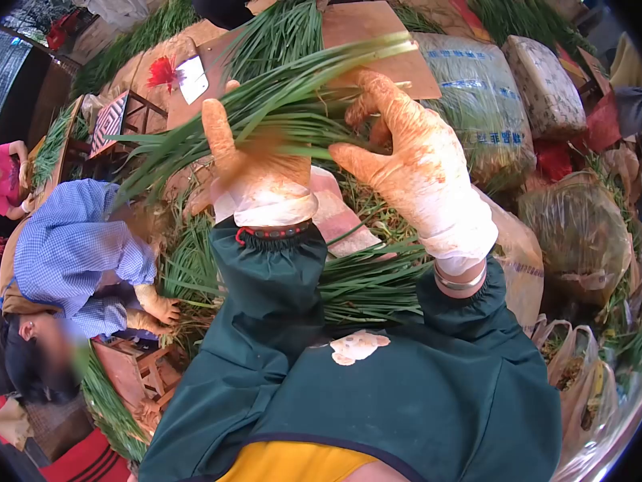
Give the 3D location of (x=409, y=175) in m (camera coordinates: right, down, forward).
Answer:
(0.058, -0.042, 0.150)

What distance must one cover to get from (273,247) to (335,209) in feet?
0.718

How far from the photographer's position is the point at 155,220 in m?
0.930

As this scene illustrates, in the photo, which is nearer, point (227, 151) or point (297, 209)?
point (227, 151)

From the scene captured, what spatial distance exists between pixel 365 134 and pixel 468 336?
0.764ft

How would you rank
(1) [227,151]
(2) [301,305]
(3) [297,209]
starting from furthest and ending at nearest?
(2) [301,305]
(3) [297,209]
(1) [227,151]

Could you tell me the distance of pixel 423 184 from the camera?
0.148 meters

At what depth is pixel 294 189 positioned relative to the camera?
0.200 metres

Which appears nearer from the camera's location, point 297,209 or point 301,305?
point 297,209

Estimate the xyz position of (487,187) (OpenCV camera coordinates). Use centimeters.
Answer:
(57.9, -18.4, 69.5)

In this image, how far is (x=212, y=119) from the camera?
0.509 ft

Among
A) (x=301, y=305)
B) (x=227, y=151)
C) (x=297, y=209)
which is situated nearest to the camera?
(x=227, y=151)

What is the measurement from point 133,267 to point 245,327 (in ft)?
1.638

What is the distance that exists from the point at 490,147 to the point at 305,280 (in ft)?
2.501

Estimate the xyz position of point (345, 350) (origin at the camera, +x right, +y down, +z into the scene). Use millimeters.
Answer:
(27, 118, 247)

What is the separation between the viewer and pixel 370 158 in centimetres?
16.5

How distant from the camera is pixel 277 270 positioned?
198mm

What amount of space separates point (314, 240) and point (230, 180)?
94 millimetres

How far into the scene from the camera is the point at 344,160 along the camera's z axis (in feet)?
0.584

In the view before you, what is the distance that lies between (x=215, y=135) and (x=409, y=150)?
5.46 inches

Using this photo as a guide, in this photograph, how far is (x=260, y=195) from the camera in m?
0.189

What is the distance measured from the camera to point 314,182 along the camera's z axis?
40.8 cm
